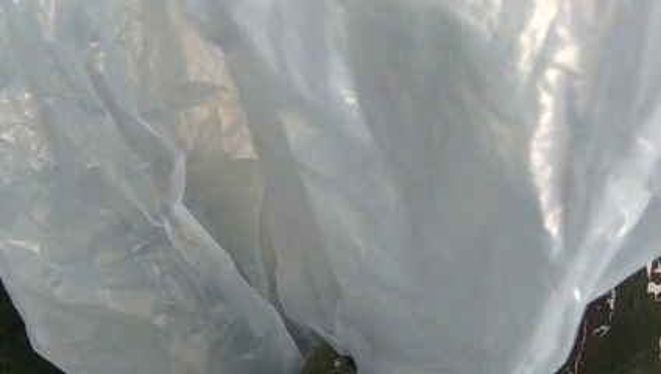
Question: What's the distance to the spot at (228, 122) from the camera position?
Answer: Estimated at 13.4 centimetres.

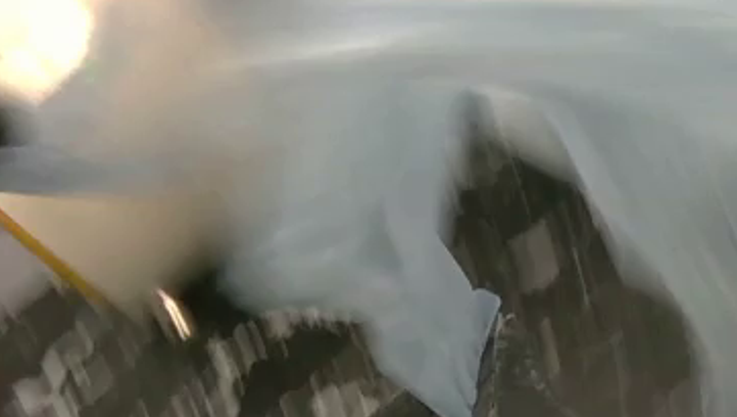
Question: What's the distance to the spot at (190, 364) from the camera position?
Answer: Estimated at 63.1 centimetres.

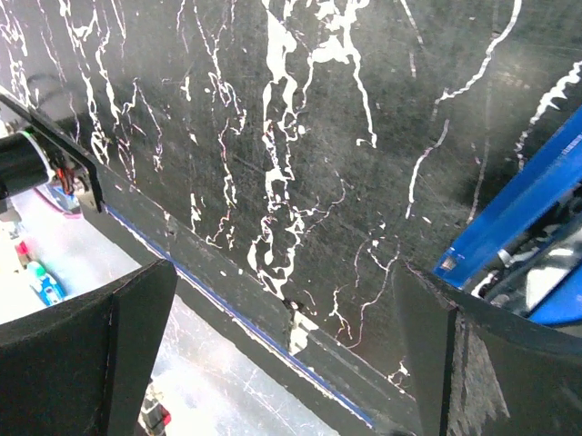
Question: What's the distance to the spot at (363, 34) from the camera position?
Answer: Estimated at 16.4 centimetres.

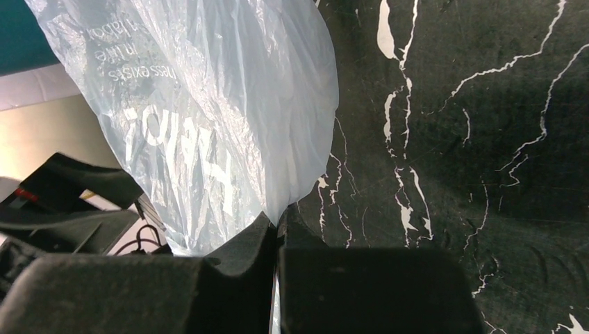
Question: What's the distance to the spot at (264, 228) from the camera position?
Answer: Estimated at 10.2 centimetres.

